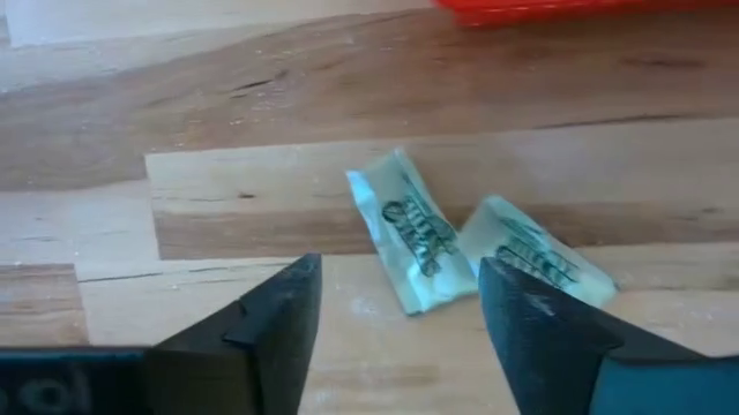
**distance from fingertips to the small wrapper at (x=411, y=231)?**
Approx. 1.4 in

